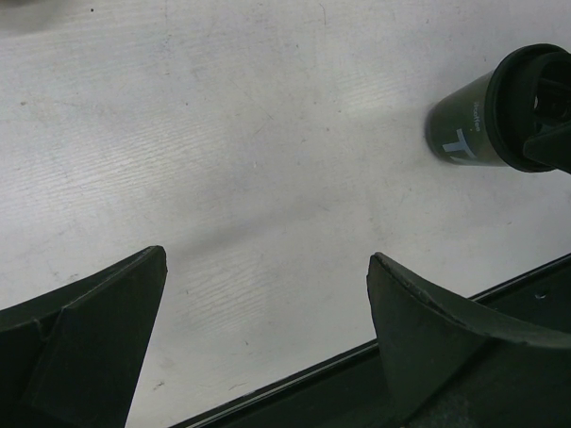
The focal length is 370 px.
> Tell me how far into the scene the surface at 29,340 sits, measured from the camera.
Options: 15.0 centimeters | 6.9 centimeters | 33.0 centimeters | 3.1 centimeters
6.9 centimeters
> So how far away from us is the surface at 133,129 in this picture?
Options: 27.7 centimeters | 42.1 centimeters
27.7 centimeters
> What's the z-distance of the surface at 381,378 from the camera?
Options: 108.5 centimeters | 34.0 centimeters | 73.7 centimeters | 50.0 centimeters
34.0 centimeters
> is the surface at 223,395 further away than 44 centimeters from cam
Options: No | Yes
No
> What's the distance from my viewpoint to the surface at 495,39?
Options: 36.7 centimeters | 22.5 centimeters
36.7 centimeters
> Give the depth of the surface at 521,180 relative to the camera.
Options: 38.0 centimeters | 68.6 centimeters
38.0 centimeters
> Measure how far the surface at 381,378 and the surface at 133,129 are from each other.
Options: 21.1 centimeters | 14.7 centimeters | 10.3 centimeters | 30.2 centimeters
30.2 centimeters
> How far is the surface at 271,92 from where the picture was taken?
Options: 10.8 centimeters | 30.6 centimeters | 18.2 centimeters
30.6 centimeters
